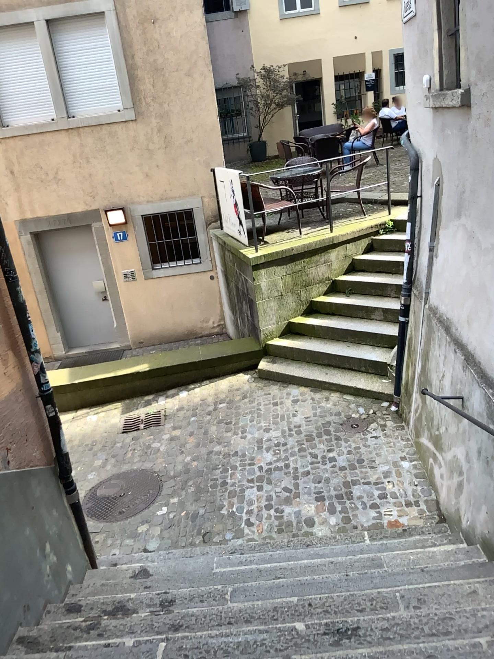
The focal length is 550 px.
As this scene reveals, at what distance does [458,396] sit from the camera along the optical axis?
146 inches

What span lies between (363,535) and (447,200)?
2478 mm

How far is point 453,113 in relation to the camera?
145 inches

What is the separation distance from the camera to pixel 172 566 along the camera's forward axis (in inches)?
143

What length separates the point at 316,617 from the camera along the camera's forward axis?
97.6 inches

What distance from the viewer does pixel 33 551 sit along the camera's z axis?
3.07 m

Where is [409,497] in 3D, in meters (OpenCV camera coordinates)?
(1.28, 1.37, 4.30)

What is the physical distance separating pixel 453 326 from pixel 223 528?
7.56 ft

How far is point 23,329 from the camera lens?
3389 millimetres

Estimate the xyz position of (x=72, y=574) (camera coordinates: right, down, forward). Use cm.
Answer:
(-112, 162, 354)

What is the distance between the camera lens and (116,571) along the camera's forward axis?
3.66 m

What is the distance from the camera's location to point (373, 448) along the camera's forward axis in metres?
4.98

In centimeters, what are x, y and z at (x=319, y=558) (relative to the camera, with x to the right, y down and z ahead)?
(46, 147, 343)

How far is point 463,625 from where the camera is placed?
2283mm

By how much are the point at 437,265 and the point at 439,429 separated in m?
1.25

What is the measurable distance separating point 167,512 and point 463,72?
12.8 ft

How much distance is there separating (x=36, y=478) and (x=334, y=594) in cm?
177
